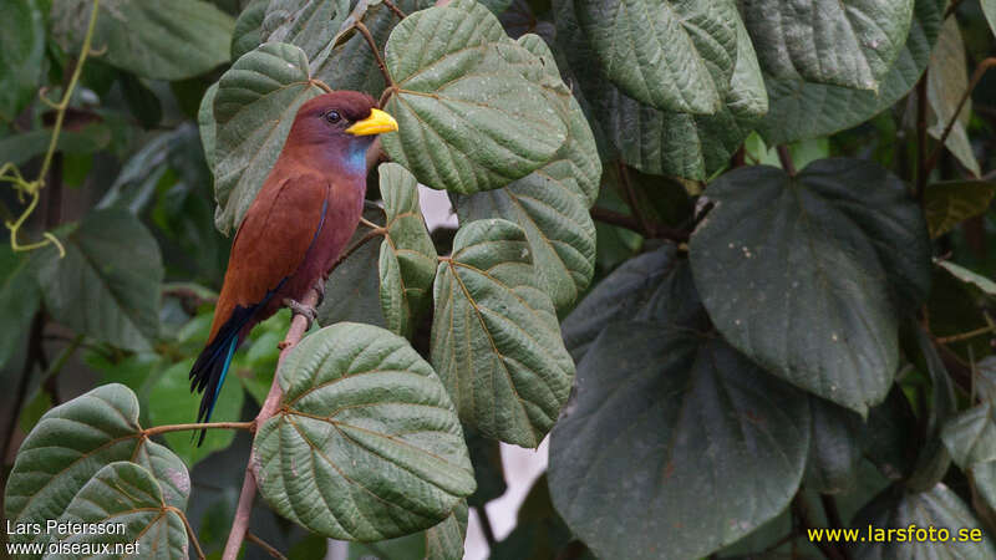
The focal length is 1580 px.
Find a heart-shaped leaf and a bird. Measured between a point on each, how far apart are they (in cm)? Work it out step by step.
Heart-shaped leaf: at (813, 271), depth ≈ 102.8 cm
Bird: at (291, 227), depth ≈ 102.1 cm
Offset in the image plane ≈ 33.9 cm
Depth offset = 102.8 - 102.1 = 0.7 cm
Total distance = √(offset in the image plane² + depth offset²) = √(33.9² + 0.7²) = 33.9 cm
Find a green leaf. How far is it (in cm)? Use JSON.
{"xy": [552, 197], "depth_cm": 89.5}
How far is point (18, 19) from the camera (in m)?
1.187
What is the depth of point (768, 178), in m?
1.079
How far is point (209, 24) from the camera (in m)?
1.302
